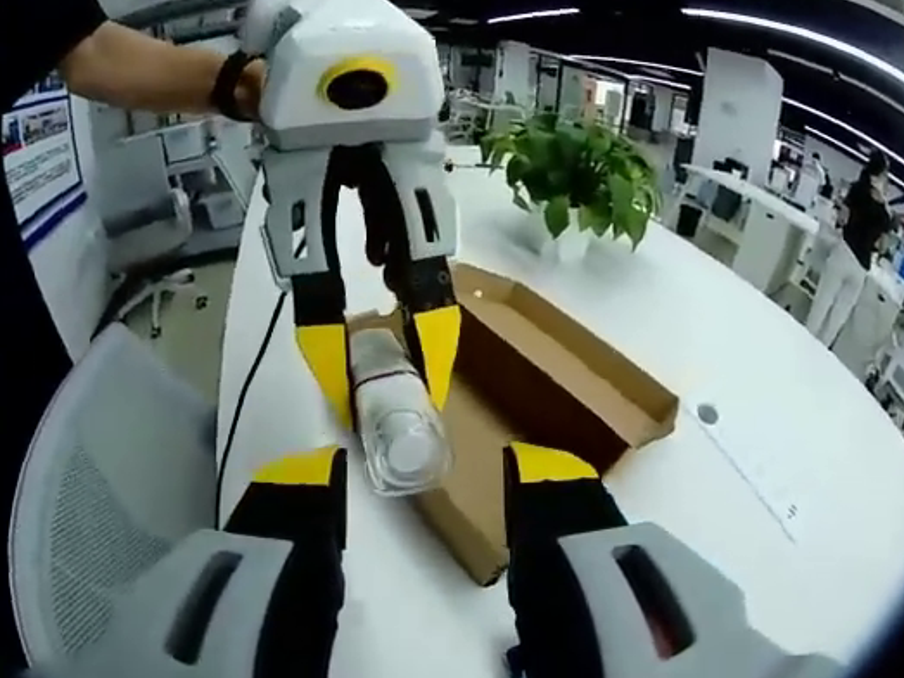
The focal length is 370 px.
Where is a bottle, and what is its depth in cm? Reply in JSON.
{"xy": [393, 417], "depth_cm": 11.9}
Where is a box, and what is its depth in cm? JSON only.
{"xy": [560, 400], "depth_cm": 32.3}
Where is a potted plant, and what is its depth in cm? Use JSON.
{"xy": [578, 184], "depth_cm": 58.6}
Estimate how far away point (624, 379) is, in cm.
40.7
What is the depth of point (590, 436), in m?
0.295
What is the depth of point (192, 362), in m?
1.431
